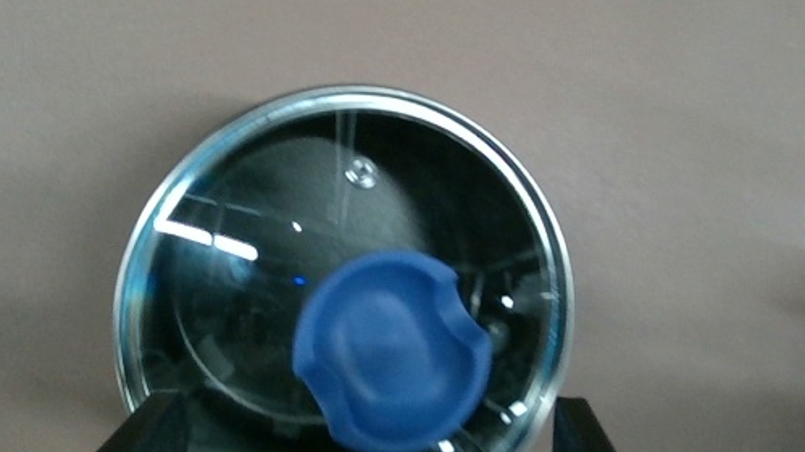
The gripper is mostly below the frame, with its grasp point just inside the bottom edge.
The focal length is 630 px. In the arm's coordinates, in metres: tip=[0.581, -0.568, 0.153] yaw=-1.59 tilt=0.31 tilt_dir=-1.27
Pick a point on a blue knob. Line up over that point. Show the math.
Blue knob: pixel (392, 357)
Spot straight below the gripper: (353, 404)
Error right in the picture ≈ 0.014 m
Error up in the picture ≈ 0.011 m
Picture right, in the arm's axes = (cos(yaw), sin(yaw)) = (cos(-1.59), sin(-1.59)) = (-0.019, -1.000)
Picture up, in the arm's axes = (-sin(yaw), cos(yaw)) = (1.000, -0.019)
Move = error right × picture right + error up × picture up = 0.014 × (-0.019, -1.000) + 0.011 × (1.000, -0.019) = (0.011, -0.014) m
New position = tip + move = (0.581, -0.568) + (0.011, -0.014) = (0.592, -0.582) m
Length of the move = √(0.011² + (-0.014)²) = 0.018 m
Lined up before the move (within 0.02 m)? 0.018 < 0.02, so yes
